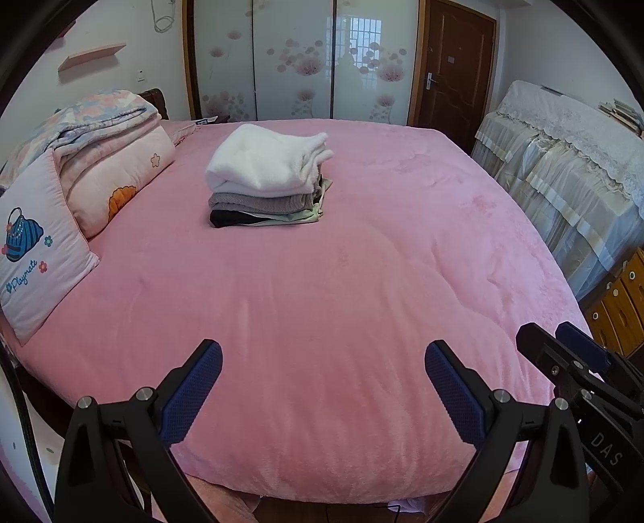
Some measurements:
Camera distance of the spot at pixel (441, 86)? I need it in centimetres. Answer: 195.1 cm.
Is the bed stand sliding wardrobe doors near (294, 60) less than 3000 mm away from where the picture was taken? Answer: Yes.
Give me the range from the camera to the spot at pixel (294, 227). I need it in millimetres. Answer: 573 mm.
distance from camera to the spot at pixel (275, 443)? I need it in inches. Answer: 10.6 in.
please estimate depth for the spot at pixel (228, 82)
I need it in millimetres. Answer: 1693 mm.
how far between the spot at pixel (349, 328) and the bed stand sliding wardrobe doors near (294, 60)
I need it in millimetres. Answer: 2250 mm.
